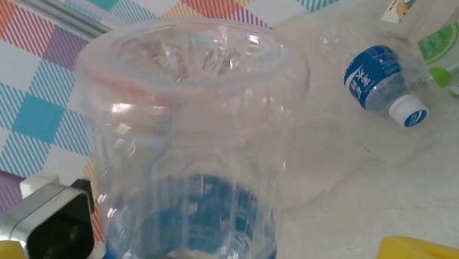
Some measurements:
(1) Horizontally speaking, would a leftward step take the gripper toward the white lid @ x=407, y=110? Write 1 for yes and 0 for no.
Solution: 0
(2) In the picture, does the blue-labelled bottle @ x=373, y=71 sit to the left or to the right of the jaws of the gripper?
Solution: right
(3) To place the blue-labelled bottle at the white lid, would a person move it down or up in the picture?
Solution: down
